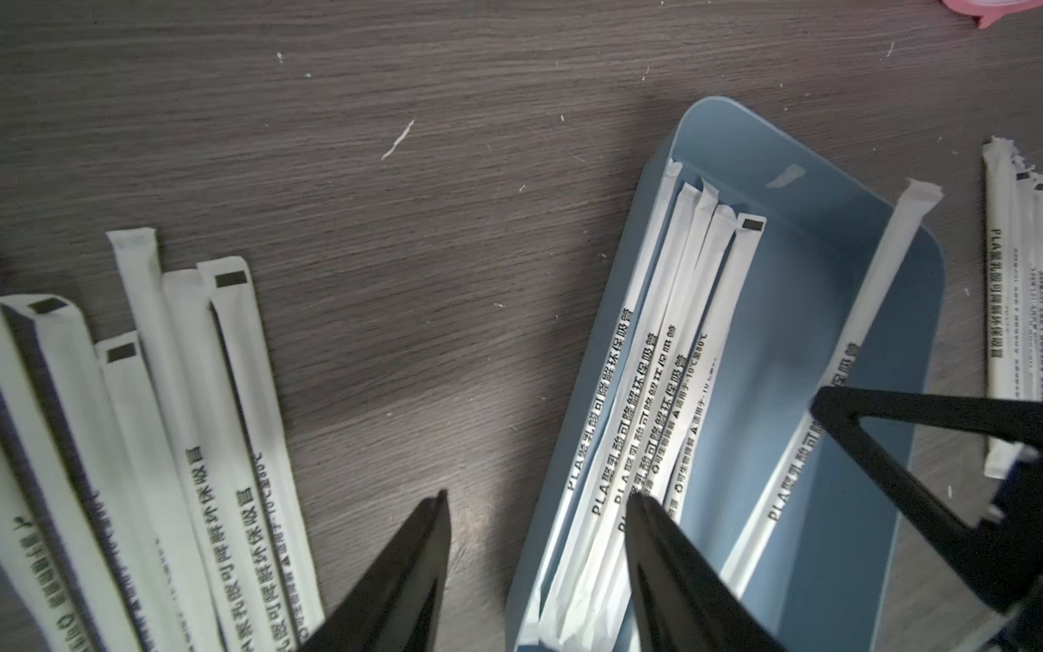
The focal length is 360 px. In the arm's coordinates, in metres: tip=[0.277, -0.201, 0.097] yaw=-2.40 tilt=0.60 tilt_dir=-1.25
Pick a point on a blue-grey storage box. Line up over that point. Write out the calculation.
Blue-grey storage box: at (816, 587)
Going straight down, the gripper lands at: (482, 442)
Offset right in the picture ≈ 0.187 m
Offset up in the picture ≈ -0.086 m
Picture right, in the arm's axes = (cos(yaw), sin(yaw)) = (cos(-2.40), sin(-2.40)) = (-0.737, -0.675)
Picture up, in the arm's axes = (-sin(yaw), cos(yaw)) = (0.675, -0.737)
Move = offset right × picture right + offset up × picture up = 0.187 × (-0.737, -0.675) + (-0.086) × (0.675, -0.737) = (-0.196, -0.063) m
Goal = tip + move = (0.277, -0.201) + (-0.196, -0.063) = (0.081, -0.264) m
Length of the move = √((-0.196)² + (-0.063)²) = 0.206 m
Lined up before moving (within 0.02 m)? 0.206 ≥ 0.02, so no
